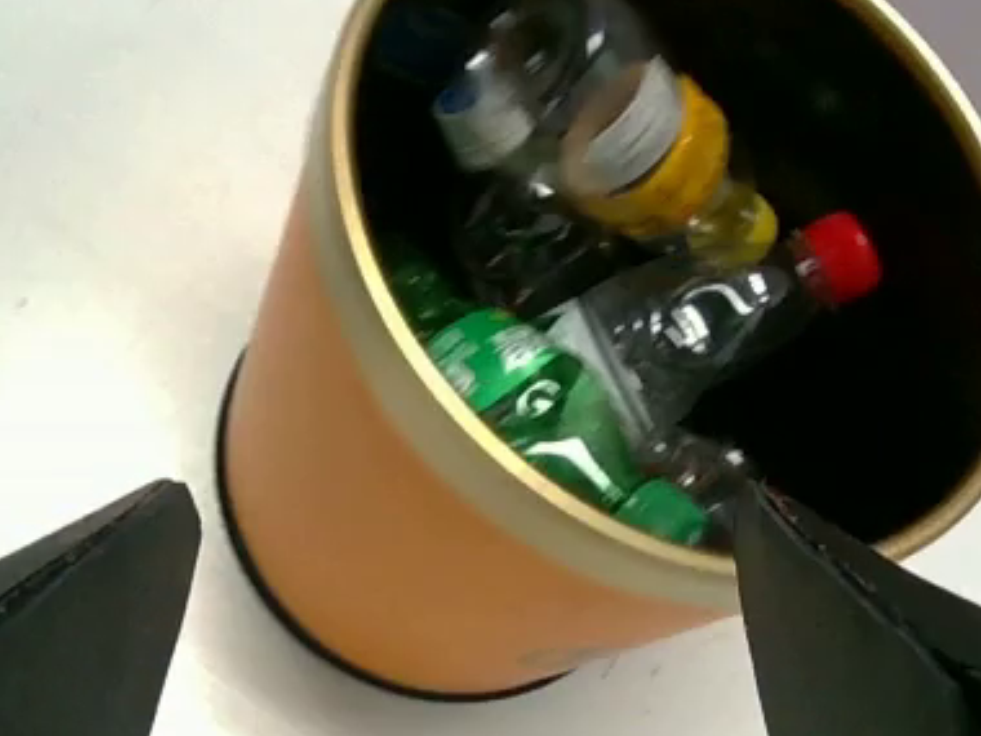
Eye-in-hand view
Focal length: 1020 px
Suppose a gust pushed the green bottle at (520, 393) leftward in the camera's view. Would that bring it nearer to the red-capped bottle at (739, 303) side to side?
no

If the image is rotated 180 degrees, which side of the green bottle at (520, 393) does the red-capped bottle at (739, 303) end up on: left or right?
left

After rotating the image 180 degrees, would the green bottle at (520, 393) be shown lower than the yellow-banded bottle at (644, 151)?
no

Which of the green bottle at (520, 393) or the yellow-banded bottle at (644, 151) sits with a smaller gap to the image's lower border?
the green bottle

